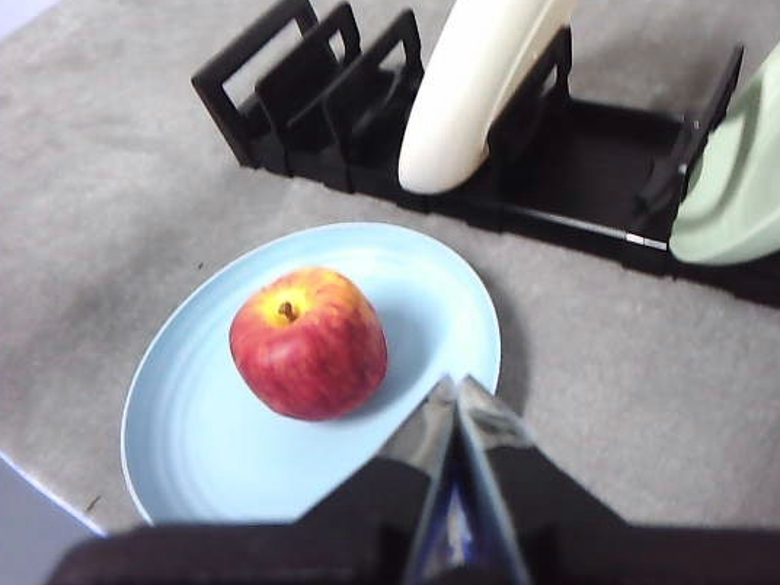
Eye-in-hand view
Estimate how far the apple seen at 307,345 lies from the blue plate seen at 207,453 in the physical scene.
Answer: 3.9 in
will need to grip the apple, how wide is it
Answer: 2.6 in
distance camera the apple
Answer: 11.6 in
